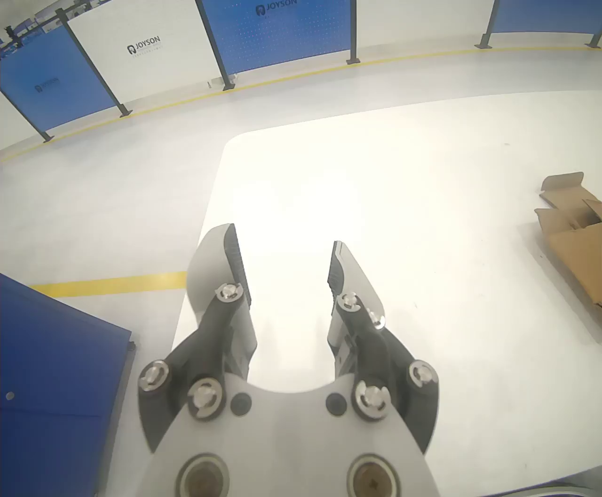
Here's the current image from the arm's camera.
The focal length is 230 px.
[request] Which has the larger distance to the camera, the point at x=77, y=25 or the point at x=509, y=231?
[reply] the point at x=77, y=25
[request] Looking at this photo, what's the depth of the point at x=167, y=250? (in m)
[reply] 1.41 meters
[request] From the camera, how far is the point at x=510, y=38? (in m)
[reply] 2.20 meters
[request] I'm trying to figure out if the point at x=449, y=88 or the point at x=93, y=279 is closer to the camera. Which?
[reply] the point at x=93, y=279
